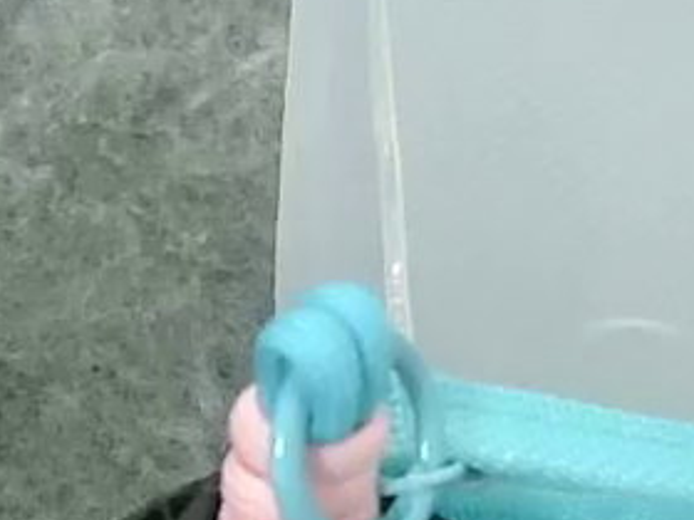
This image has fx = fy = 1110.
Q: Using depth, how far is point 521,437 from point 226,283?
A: 12.5 cm.
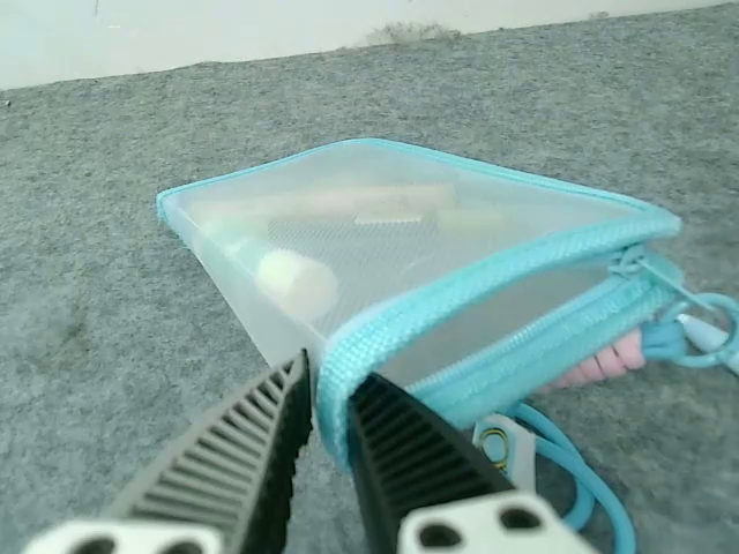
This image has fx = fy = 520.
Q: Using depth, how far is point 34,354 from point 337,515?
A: 14.4 cm.
